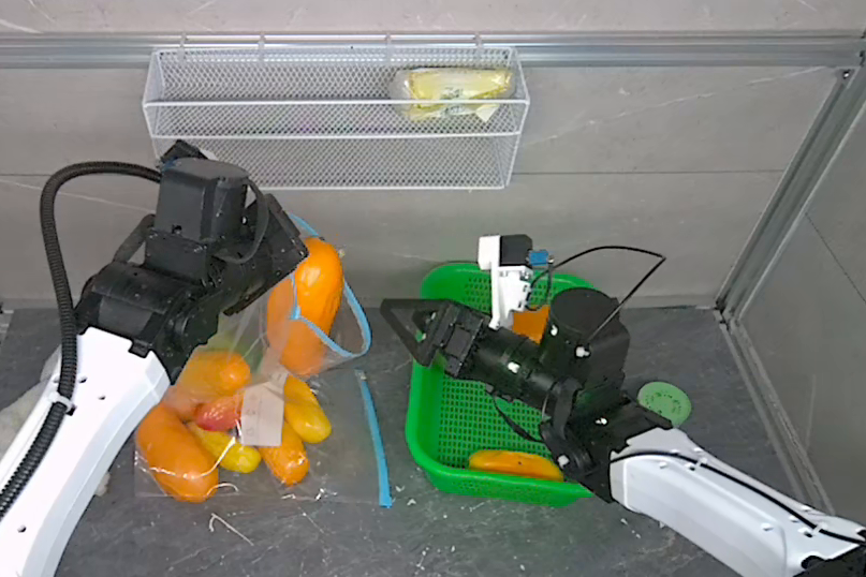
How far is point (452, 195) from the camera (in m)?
1.104
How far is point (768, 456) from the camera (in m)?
1.064
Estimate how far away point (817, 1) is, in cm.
90.9
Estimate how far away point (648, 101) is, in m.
1.014
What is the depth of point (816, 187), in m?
1.070
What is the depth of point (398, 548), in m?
0.969
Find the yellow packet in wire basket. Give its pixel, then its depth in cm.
(419, 83), 87.3 cm
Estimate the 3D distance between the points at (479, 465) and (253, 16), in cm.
61.0
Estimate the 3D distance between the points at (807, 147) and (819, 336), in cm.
25.6
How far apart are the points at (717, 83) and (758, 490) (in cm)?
65.0
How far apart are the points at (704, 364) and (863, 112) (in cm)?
38.2
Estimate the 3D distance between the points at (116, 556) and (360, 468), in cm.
32.2
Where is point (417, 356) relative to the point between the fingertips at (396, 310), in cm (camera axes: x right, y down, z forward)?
1.2, 4.9, -7.7
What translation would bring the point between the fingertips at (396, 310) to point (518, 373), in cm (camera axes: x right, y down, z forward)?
10.4, 6.5, -8.5
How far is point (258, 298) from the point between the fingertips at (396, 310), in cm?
16.8
